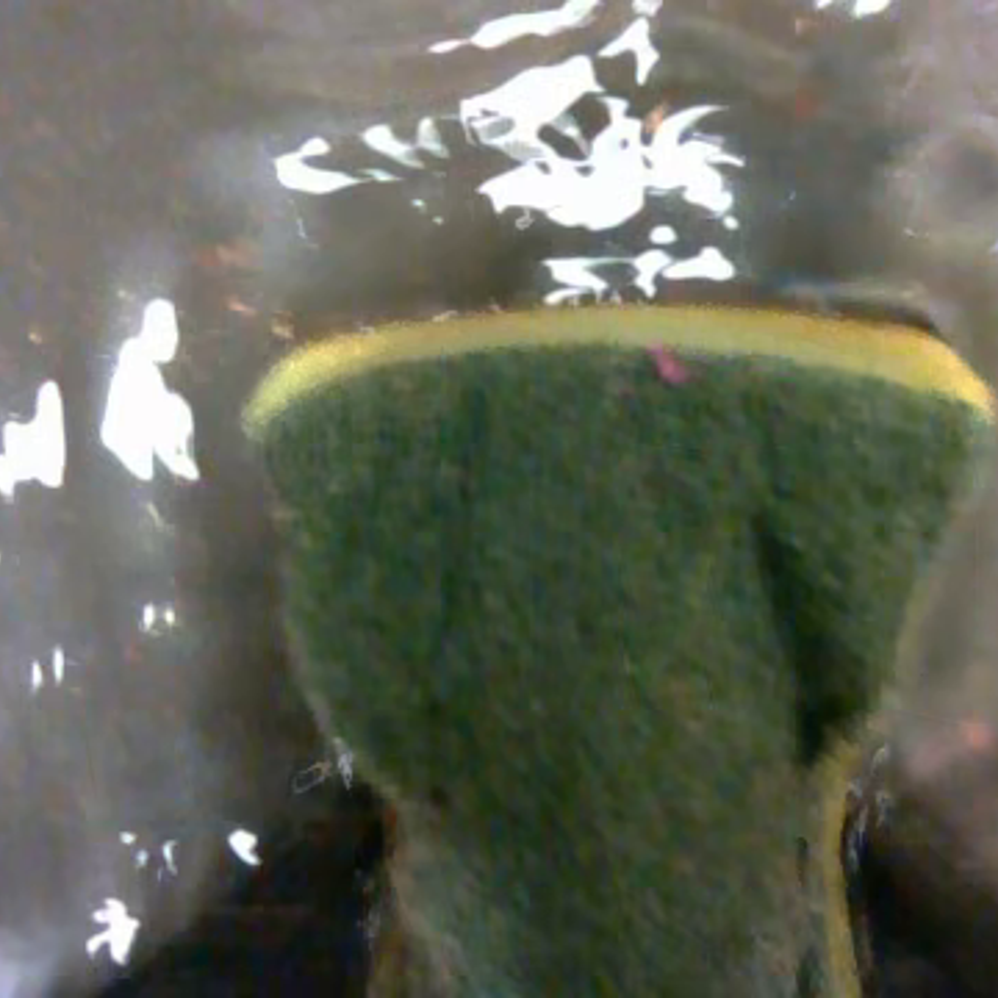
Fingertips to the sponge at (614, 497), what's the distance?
My estimate: 40 millimetres.

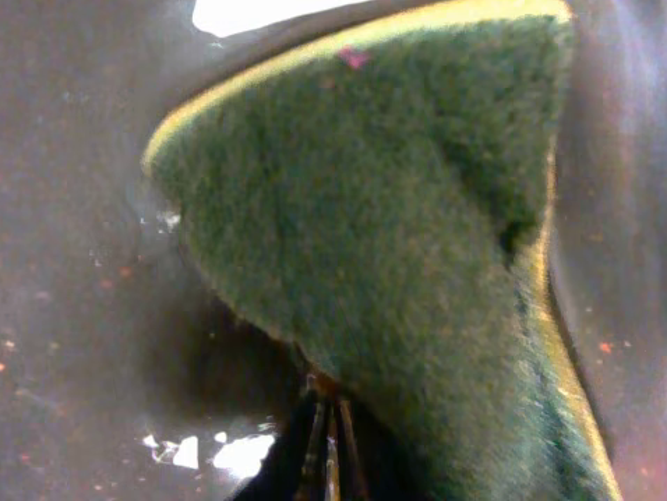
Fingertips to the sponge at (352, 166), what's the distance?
My estimate: 51 millimetres.

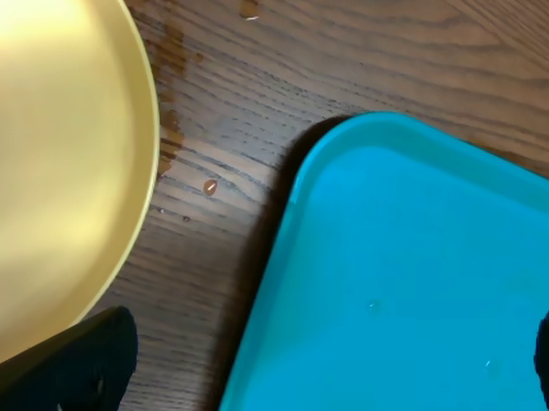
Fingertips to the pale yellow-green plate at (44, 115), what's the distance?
My estimate: 137 millimetres.

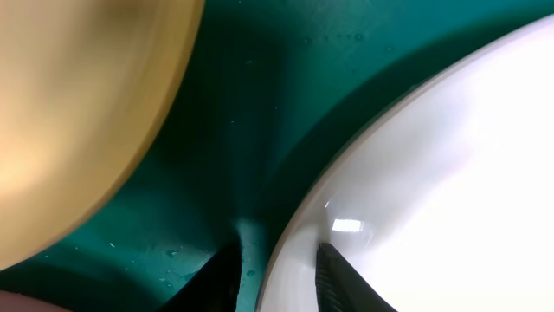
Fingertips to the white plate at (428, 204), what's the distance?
My estimate: 52 millimetres.

